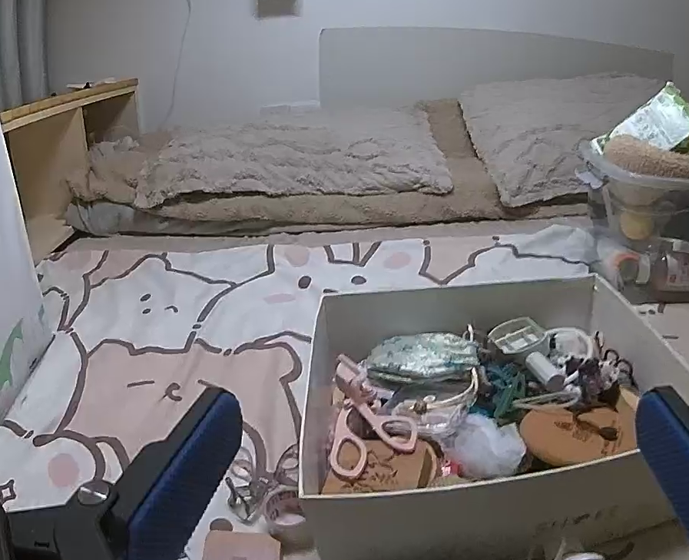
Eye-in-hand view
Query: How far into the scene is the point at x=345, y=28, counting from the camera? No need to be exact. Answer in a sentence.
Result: The camera's distance to the point at x=345, y=28 comes out to 1184 mm.
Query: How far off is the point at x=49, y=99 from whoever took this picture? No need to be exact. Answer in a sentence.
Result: In camera coordinates, the point at x=49, y=99 has a depth of 805 mm.
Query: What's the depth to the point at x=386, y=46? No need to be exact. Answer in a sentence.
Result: From the viewpoint of this photo, the point at x=386, y=46 is 1204 mm away.
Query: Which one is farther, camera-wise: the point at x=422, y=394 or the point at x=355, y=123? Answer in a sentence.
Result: Seen from the camera, of the point at x=422, y=394 and the point at x=355, y=123 the further one is the point at x=355, y=123.
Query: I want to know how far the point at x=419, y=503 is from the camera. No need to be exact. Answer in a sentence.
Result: From the viewpoint of this photo, the point at x=419, y=503 is 259 mm away.
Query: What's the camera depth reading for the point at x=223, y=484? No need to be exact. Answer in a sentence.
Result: The photo places the point at x=223, y=484 at a depth of 406 mm.
